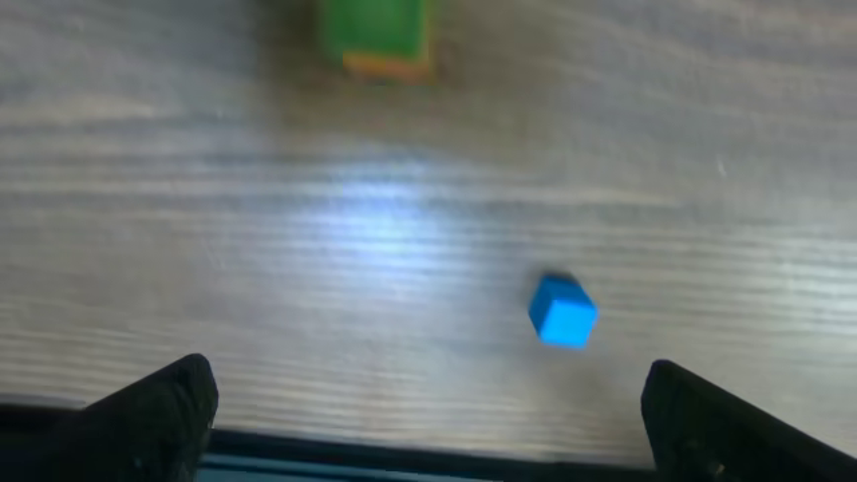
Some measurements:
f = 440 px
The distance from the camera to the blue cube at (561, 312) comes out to 23.3 cm.
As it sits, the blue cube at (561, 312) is 2.6 cm tall.
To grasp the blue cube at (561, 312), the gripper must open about 3.4 cm.
